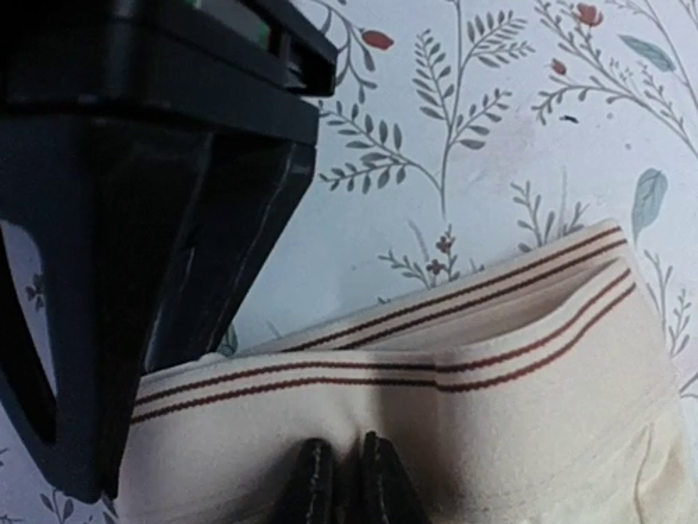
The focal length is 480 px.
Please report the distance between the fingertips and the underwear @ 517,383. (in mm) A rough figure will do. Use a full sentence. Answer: From the fingertips, the distance to the underwear @ 517,383 comes to 39 mm.
